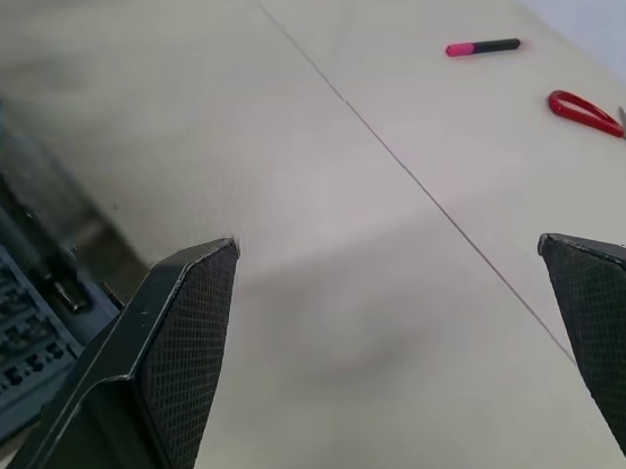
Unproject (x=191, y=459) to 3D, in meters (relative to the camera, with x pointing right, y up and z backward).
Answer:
(-0.020, -0.037, -0.074)

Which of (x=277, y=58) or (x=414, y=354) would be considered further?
(x=277, y=58)

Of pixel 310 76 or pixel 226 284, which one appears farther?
pixel 310 76

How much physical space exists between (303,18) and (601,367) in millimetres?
435

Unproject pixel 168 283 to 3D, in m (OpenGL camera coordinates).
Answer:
(-0.023, -0.008, -0.073)

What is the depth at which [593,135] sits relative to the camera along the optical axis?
43.7 cm

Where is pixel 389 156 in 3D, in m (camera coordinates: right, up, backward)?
(0.060, 0.060, -0.346)

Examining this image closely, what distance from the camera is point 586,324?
3.26 inches

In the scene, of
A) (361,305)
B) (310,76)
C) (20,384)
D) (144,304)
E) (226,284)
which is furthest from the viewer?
(310,76)

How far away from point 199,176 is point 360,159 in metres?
0.120

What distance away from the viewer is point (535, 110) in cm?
43.8

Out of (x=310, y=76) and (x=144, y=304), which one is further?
(x=310, y=76)

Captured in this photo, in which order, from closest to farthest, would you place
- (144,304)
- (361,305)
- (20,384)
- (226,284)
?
(144,304) < (226,284) < (20,384) < (361,305)

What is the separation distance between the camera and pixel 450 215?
0.321 meters

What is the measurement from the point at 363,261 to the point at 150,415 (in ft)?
0.720

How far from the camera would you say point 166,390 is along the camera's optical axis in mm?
66

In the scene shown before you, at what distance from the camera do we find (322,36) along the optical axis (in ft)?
1.399

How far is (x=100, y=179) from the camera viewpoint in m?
0.265

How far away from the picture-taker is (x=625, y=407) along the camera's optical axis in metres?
0.072

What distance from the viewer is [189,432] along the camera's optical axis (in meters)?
0.073

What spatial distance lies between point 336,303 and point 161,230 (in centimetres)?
10.6

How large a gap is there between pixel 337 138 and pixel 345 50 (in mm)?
129

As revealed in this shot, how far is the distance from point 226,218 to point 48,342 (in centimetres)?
11.2
